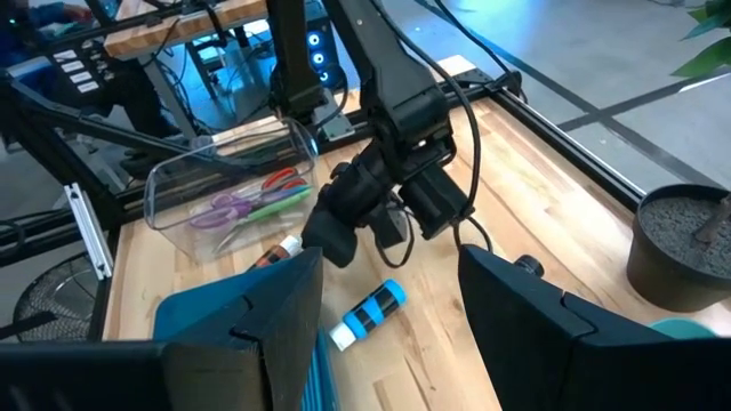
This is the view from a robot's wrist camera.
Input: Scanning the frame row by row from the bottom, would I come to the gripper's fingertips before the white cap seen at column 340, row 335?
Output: No.
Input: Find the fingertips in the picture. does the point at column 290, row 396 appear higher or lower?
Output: The point at column 290, row 396 is lower in the picture.
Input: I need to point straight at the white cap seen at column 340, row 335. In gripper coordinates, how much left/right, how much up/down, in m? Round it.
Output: The sideways and vertical offset from the gripper's axis to the white cap seen at column 340, row 335 is 0.04 m to the left and 0.23 m down.
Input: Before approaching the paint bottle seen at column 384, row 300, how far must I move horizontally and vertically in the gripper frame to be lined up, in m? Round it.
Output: To line the gripper up with the paint bottle seen at column 384, row 300 in its own frame, it should move 0.01 m to the right and 0.21 m down.
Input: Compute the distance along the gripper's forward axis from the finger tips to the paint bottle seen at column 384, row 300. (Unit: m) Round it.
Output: 0.27 m ahead.
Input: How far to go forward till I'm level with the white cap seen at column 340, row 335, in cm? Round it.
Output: The white cap seen at column 340, row 335: 24 cm.
